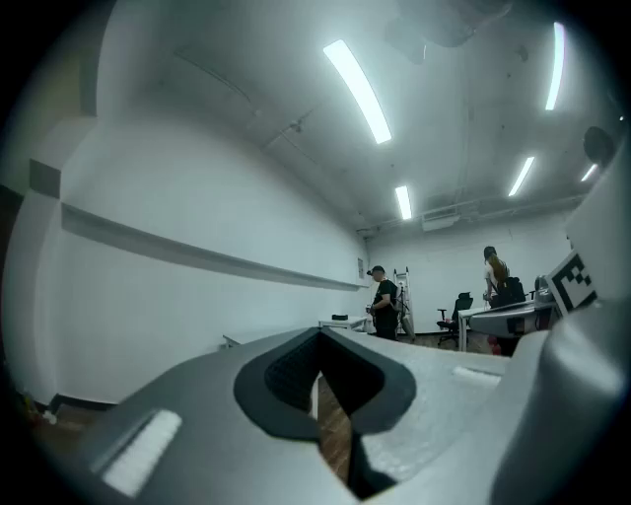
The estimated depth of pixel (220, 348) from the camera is 1084 mm.
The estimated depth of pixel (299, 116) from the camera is 1400 mm.
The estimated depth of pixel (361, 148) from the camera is 1981 mm.
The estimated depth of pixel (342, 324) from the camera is 2028 mm.
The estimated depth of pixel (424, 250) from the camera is 3441 mm.
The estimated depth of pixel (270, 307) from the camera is 1639 mm.
